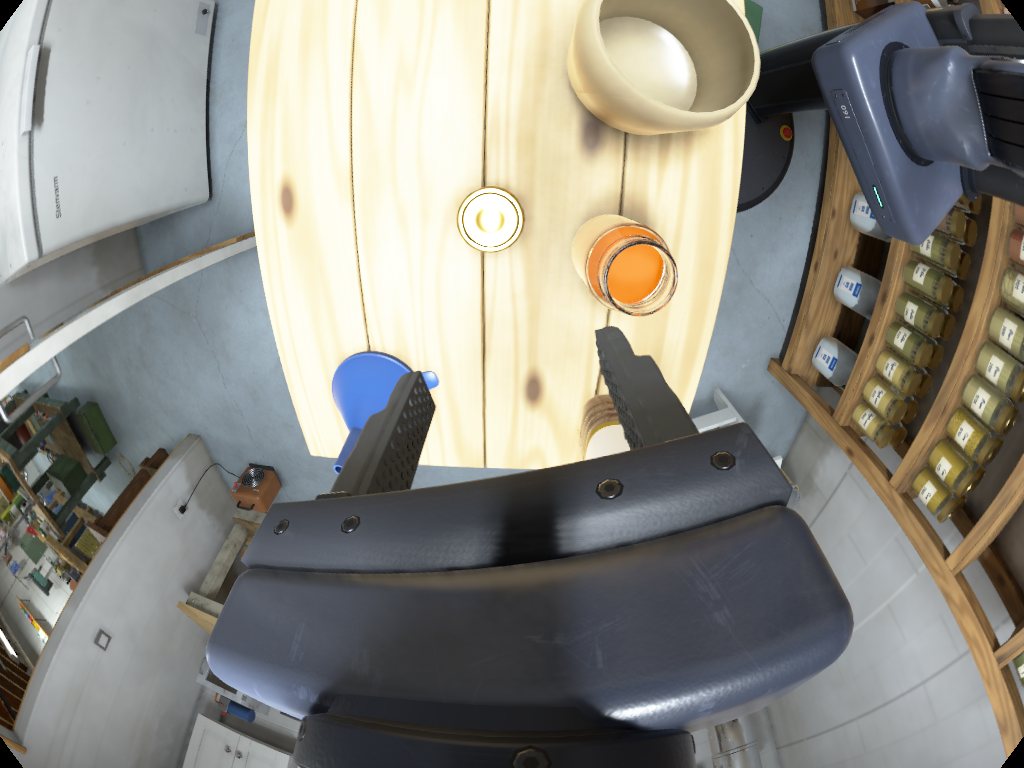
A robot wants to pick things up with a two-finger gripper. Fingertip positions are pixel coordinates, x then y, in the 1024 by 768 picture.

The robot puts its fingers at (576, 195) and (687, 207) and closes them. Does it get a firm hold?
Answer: No

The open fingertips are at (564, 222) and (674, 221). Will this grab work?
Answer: No

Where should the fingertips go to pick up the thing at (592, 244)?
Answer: [[607, 315], [642, 216]]

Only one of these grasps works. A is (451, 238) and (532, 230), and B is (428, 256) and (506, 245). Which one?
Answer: A

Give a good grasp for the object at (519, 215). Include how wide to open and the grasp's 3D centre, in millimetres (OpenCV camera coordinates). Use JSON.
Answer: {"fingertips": [[453, 195], [527, 242]], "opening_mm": 80, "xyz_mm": [-19, -147, 312]}

